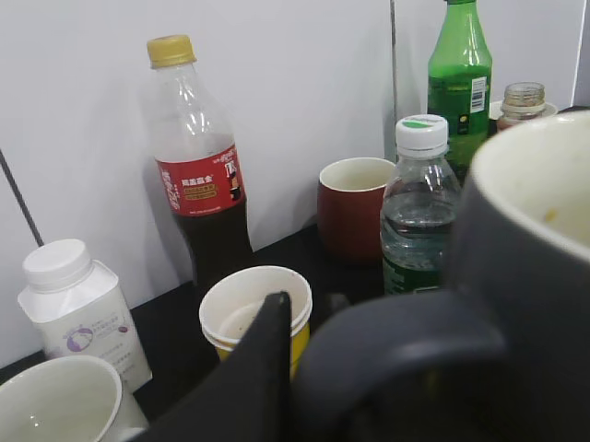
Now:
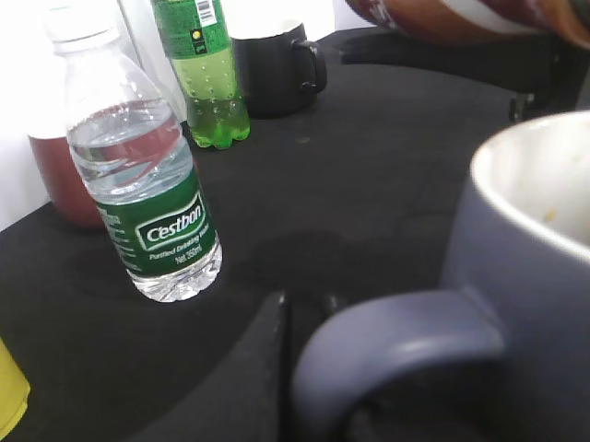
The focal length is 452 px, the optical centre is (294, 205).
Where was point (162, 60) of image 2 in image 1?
hidden
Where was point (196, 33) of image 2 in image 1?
[464, 118]
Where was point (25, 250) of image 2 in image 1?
[291, 264]
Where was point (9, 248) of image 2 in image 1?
[279, 259]
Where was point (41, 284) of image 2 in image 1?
hidden
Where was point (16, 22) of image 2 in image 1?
[322, 90]
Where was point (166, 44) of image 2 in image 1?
hidden
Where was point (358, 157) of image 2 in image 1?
out of view
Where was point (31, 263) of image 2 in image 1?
hidden
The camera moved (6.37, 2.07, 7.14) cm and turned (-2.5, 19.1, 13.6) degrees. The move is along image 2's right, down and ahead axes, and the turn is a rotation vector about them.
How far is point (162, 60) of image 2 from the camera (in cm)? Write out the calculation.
In image 1: hidden, so can't triangulate
Estimated depth ≈ 45.2 cm
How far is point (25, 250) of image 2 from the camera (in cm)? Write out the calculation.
In image 1: (291, 264)
Lens distortion: small
Corrected for the turn = (291, 264) rotated by (2.5, -19.1, -13.6) degrees = (149, 264)
Disparity in x = 149 - 25 = 124 px
Pixels from centre = 149 - 294 = -145 px
Depth = (focal length · move right - pixels from centre · move ahead) / disparity = (452 · 6.37 - (-145) · 7.14) / 124 = (2879.24 - (-1035.3)) / 124 = 3914.54 / 124 = 31.6 cm
